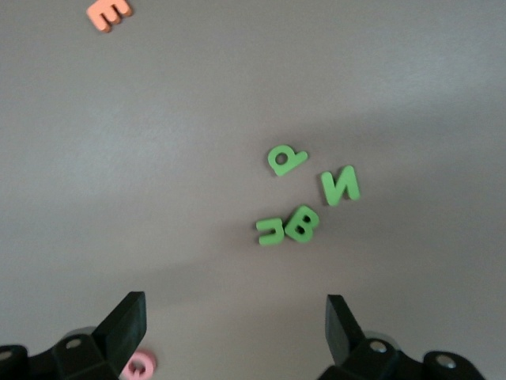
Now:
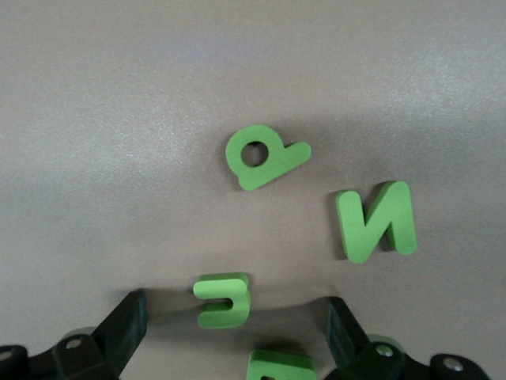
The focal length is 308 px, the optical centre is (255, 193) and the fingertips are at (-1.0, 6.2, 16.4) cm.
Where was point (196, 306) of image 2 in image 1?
[256, 236]
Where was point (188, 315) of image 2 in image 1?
[250, 241]
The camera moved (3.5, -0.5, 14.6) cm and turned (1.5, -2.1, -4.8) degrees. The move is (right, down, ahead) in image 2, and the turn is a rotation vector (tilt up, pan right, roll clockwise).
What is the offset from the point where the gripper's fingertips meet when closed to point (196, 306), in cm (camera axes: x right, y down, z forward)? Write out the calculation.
In image 1: (256, 236)
Lens distortion: small
Without the rotation = (256, 236) rotated by (-1.5, 2.1, 4.8) degrees = (263, 245)
Shift in x = 263 - 196 = 67 px
Pixels from centre = 263 - 255 = 8 px
Depth = (focal length × move right - pixels from centre × move ahead) / shift = (308 × 3.5 - 8 × 14.6) / 67 = (1078 - 116.8) / 67 = 961.2 / 67 = 14.3 cm
Right of the camera = (x - centre x) × depth / focal length = (196 - 255) × 14.3 / 308 = -2.7 cm
Down from the camera = (y - centre y) × depth / focal length = (306 - 193) × 14.3 / 308 = 5.2 cm
Offset = (right, down, depth) - fingertips = (-2.7, 5.2, 14.3) - (-1.0, 6.2, 16.4) = (-1.7, -1.0, -2.1) cm
Between the fingers? maybe
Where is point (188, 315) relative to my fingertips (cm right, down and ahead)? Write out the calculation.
In image 1: (250, 241)
Lens distortion: small
Without the rotation = (250, 241) rotated by (-1.5, 2.1, 4.8) degrees = (257, 249)
Shift in x = 257 - 188 = 69 px
Pixels from centre = 257 - 255 = 2 px
Depth = (focal length × move right - pixels from centre × move ahead) / shift = (308 × 3.5 - 2 × 14.6) / 69 = (1078 - 29.2) / 69 = 1048.8 / 69 = 15.2 cm
Right of the camera = (x - centre x) × depth / focal length = (188 - 255) × 15.2 / 308 = -3.3 cm
Down from the camera = (y - centre y) × depth / focal length = (315 - 193) × 15.2 / 308 = 6.0 cm
Offset = (right, down, depth) - fingertips = (-3.3, 6.0, 15.2) - (-1.0, 6.2, 16.4) = (-2.3, -0.2, -1.2) cm
Between the fingers? maybe
